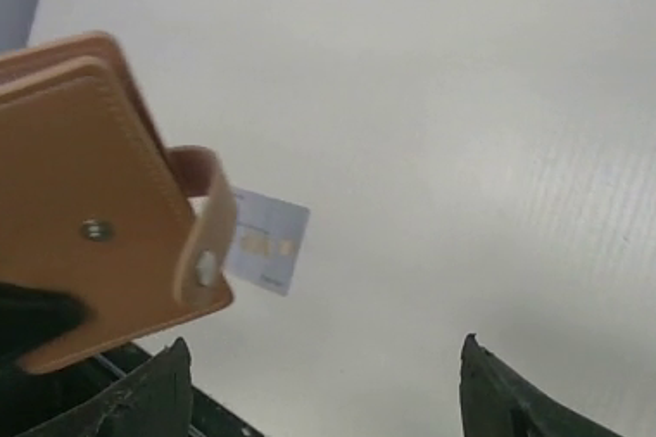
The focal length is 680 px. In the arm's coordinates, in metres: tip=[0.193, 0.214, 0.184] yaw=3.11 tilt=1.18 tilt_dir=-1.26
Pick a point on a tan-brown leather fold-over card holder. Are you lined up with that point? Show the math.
Tan-brown leather fold-over card holder: at (19, 166)
Where the gripper would land, going straight down: (595, 378)
Error right in the image ≈ -0.067 m
Error up in the image ≈ 0.050 m
Image right, in the arm's axes = (cos(yaw), sin(yaw)) = (cos(3.11), sin(3.11)) = (-1.000, 0.032)
Image up, in the arm's axes = (-sin(yaw), cos(yaw)) = (-0.032, -1.000)
Move = error right × image right + error up × image up = -0.067 × (-1.000, 0.032) + 0.050 × (-0.032, -1.000) = (0.065, -0.052) m
Target = tip + move = (0.193, 0.214) + (0.065, -0.052) = (0.258, 0.162) m
Length of the move = √(0.065² + (-0.052)²) = 0.083 m
Lined up (within 0.02 m)? 0.083 ≥ 0.02, so no
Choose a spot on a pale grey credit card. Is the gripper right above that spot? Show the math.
Pale grey credit card: at (271, 225)
Where the gripper would land, going straight down: (595, 378)
Error right in the image ≈ -0.189 m
Error up in the image ≈ 0.097 m
Image right, in the arm's axes = (cos(yaw), sin(yaw)) = (cos(3.11), sin(3.11)) = (-1.000, 0.032)
Image up, in the arm's axes = (-sin(yaw), cos(yaw)) = (-0.032, -1.000)
Move = error right × image right + error up × image up = -0.189 × (-1.000, 0.032) + 0.097 × (-0.032, -1.000) = (0.186, -0.103) m
Target = tip + move = (0.193, 0.214) + (0.186, -0.103) = (0.379, 0.111) m
Length of the move = √(0.186² + (-0.103)²) = 0.213 m
Lined up (within 0.02 m)? 0.213 ≥ 0.02, so no
